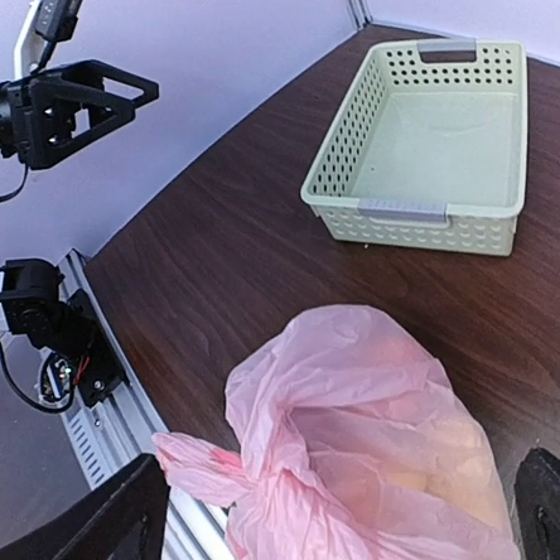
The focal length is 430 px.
Prompt: distance from fingertips to the plastic bag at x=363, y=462? Reply in plain English.
Response: 15.6 centimetres in a straight line.

Prompt: Looking down from my wrist, is the basket at x=420, y=163 off to my left? Answer yes or no.
Response: no

Prompt: Is the basket at x=420, y=163 still farther away than 70 centimetres along the line the tool tip is pointing? Answer yes or no.
Response: no

